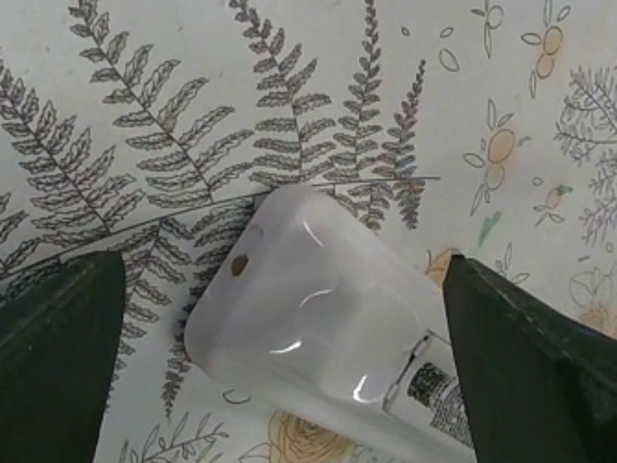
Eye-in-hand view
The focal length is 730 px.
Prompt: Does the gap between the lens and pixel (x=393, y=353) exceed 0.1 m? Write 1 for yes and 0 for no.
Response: 1

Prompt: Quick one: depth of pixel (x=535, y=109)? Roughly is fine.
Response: About 23 cm.

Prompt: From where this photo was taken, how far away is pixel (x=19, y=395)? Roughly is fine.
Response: About 9 cm.

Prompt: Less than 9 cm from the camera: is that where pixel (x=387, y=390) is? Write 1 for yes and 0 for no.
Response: 0

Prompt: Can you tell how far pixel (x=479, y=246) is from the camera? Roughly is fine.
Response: About 24 cm.

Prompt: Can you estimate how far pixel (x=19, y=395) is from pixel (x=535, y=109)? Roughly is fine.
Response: About 18 cm.

